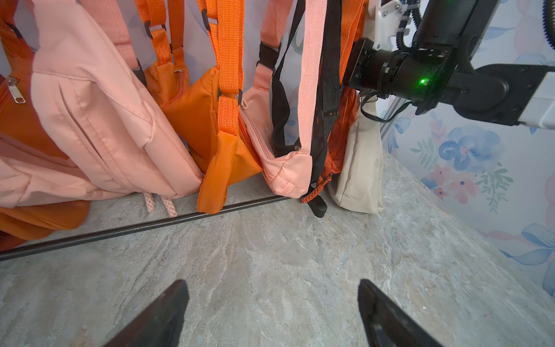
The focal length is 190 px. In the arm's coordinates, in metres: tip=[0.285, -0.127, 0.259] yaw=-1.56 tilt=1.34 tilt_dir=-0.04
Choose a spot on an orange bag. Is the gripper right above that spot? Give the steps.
Orange bag: at (199, 107)
Going straight down, the gripper lands: below the image
Offset right in the image ≈ -0.089 m
Offset up in the image ≈ 0.186 m
Image right, in the arm's axes = (cos(yaw), sin(yaw)) = (cos(-1.56), sin(-1.56)) = (0.011, -1.000)
Image up, in the arm's axes = (-sin(yaw), cos(yaw)) = (1.000, 0.011)
Move = offset right × image right + offset up × image up = -0.089 × (0.011, -1.000) + 0.186 × (1.000, 0.011) = (0.185, 0.091) m
Target = tip + move = (0.285, -0.127) + (0.185, 0.091) = (0.470, -0.036) m
Distance to move = √(0.185² + 0.091²) = 0.206 m
Lined up (within 0.02 m)? 0.206 ≥ 0.02, so no
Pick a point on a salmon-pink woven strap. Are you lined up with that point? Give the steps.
Salmon-pink woven strap: at (315, 15)
Going straight down, the gripper lands: below the image
Offset right in the image ≈ 0.025 m
Offset up in the image ≈ 0.228 m
Image right, in the arm's axes = (cos(yaw), sin(yaw)) = (cos(-1.56), sin(-1.56)) = (0.011, -1.000)
Image up, in the arm's axes = (-sin(yaw), cos(yaw)) = (1.000, 0.011)
Move = offset right × image right + offset up × image up = 0.025 × (0.011, -1.000) + 0.228 × (1.000, 0.011) = (0.228, -0.022) m
Target = tip + move = (0.285, -0.127) + (0.228, -0.022) = (0.513, -0.149) m
Distance to move = √(0.228² + (-0.022)²) = 0.229 m
Lined up (within 0.02 m)? 0.229 ≥ 0.02, so no
